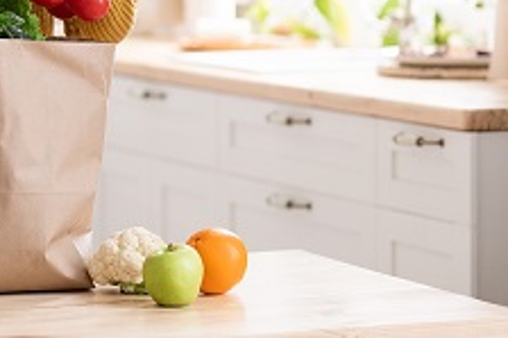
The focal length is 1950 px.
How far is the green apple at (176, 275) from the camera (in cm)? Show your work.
Edge pixels: (173, 243), (173, 307)
True size ~ 7.0 cm
Size in the image = 307 - 243 = 64 px
Depth = focal length * true size / size in the image = 1950 * 7.0 / 64 = 213.3 cm
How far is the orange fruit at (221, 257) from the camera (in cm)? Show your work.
Edge pixels: (217, 227), (217, 295)
True size ~ 7.6 cm
Size in the image = 295 - 227 = 68 px
Depth = focal length * true size / size in the image = 1950 * 7.6 / 68 = 217.9 cm
